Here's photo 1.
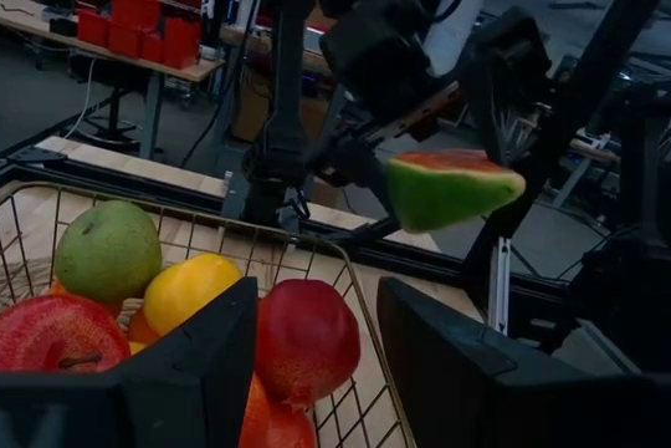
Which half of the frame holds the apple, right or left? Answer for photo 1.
Left
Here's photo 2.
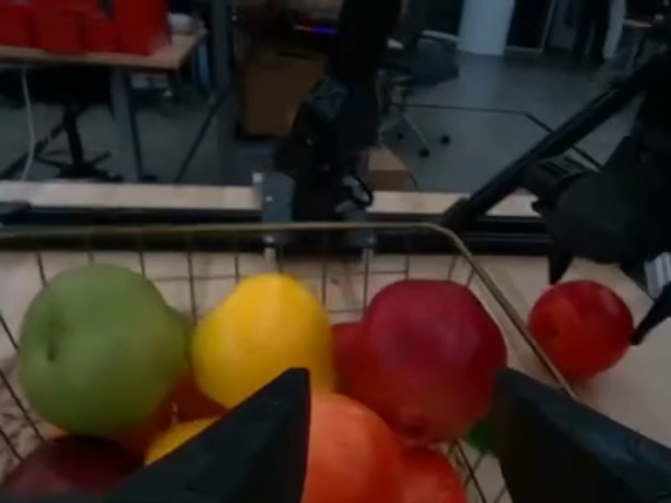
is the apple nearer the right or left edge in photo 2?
Left
